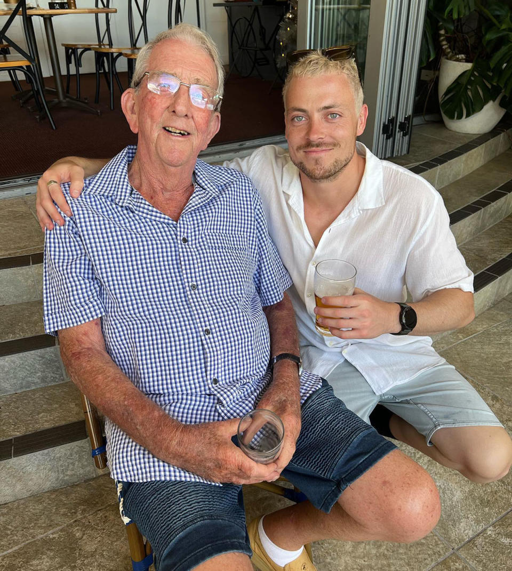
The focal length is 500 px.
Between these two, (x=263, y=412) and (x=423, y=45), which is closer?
(x=263, y=412)

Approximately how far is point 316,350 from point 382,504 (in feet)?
1.89

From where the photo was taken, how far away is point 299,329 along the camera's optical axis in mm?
1795

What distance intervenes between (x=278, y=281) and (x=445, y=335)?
1.55 metres

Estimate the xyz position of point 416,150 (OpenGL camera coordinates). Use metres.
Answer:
(1.25, 1.05, -3.90)

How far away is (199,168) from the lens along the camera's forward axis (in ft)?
5.14

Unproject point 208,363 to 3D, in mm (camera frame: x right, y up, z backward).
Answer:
(-130, -213, -1373)

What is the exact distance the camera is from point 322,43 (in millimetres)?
3564

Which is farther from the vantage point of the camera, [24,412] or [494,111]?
[494,111]

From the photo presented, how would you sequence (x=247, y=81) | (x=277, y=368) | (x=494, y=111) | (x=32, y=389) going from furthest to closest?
(x=247, y=81)
(x=494, y=111)
(x=32, y=389)
(x=277, y=368)

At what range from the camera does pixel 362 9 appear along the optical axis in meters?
3.33

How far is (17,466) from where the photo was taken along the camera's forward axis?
1.87 meters

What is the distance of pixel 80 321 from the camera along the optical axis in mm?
1315

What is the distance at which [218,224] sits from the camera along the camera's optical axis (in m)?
1.51

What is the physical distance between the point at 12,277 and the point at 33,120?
276 centimetres

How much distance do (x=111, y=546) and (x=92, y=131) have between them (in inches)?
131

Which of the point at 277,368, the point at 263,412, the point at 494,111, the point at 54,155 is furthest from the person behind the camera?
the point at 494,111

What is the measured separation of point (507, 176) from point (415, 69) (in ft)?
4.01

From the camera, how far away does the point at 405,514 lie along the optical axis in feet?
4.15

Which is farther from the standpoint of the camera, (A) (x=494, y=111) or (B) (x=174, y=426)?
(A) (x=494, y=111)

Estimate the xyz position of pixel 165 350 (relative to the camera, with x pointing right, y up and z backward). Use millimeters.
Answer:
(-245, -175, -1353)

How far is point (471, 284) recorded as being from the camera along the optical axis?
1.57 metres

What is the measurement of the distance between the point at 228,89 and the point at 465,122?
9.06 feet
